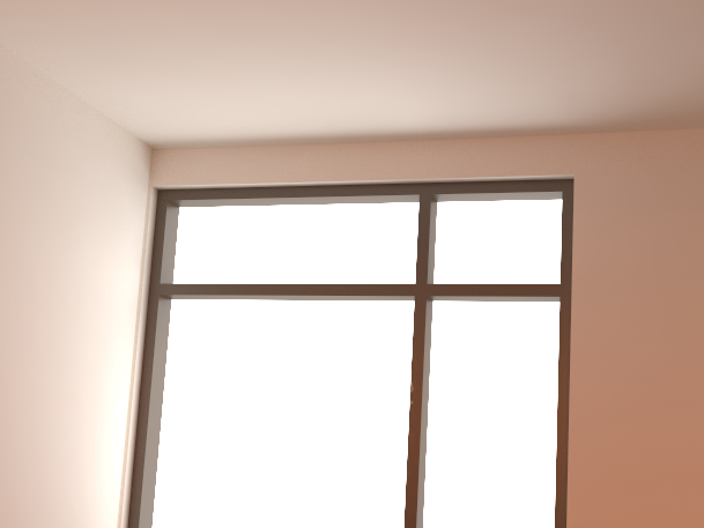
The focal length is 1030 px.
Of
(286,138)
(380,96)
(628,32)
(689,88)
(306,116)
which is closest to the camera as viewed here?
(628,32)

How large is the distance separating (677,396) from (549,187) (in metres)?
1.22

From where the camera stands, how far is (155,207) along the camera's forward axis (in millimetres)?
5779

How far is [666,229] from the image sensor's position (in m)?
4.86

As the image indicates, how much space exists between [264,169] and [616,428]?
229cm

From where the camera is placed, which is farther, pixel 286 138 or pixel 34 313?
pixel 286 138

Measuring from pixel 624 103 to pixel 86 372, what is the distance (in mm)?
2869

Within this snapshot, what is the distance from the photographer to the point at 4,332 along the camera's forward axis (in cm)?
442

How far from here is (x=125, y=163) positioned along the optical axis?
5.46 meters

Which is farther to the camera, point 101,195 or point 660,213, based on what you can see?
point 101,195

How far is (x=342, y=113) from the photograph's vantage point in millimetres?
5017

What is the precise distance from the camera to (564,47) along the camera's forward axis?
4102mm

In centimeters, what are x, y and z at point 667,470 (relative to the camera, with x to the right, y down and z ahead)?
(145, 95, 463)

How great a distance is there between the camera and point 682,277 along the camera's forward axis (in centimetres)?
479

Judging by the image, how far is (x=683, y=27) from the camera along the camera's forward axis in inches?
152

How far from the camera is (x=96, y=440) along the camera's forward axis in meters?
5.14

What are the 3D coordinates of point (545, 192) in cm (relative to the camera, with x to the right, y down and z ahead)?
(98, -36, 517)

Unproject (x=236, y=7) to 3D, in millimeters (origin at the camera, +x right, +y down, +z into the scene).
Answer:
(-436, -970, 3933)

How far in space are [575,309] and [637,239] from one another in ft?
1.46

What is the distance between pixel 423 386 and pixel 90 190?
192cm

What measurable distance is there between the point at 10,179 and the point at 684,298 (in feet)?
10.1

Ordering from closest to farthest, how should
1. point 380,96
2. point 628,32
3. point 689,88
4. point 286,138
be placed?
point 628,32 → point 689,88 → point 380,96 → point 286,138

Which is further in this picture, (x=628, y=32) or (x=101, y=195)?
(x=101, y=195)
